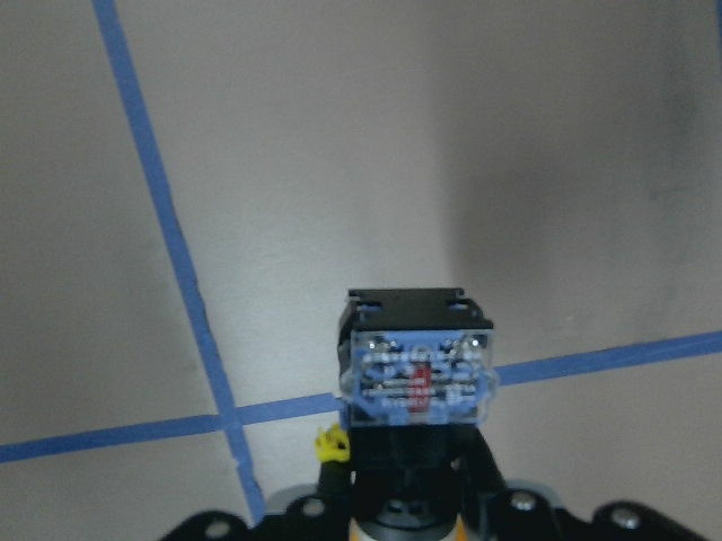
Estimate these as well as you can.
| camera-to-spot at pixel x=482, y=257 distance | 22.7 centimetres |
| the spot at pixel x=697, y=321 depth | 22.3 centimetres |
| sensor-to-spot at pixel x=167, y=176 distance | 23.6 centimetres |
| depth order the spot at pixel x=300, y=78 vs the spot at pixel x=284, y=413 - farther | The spot at pixel x=284, y=413 |
